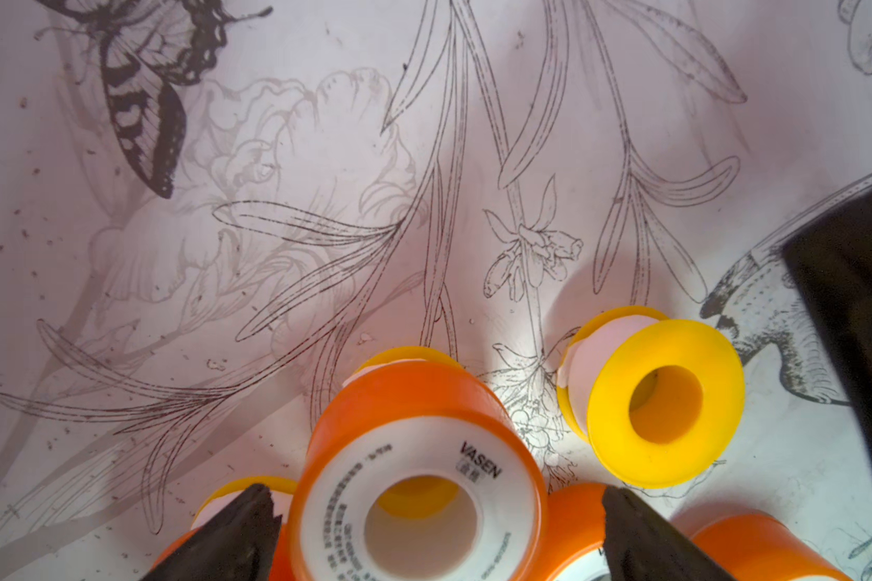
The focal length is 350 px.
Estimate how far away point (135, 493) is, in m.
0.133
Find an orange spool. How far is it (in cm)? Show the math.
Pixel: (418, 434)
Opposite edges: (305, 463), (546, 537)
Size in pixels = sqrt((546 - 305)^2 + (537 - 463)^2) = 252 px
Actual size: about 6.7 cm
Distance = focal length * actual size / size in pixels = 350 * 6.7 / 252 = 9.3 cm
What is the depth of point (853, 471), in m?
0.167
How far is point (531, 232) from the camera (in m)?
0.130
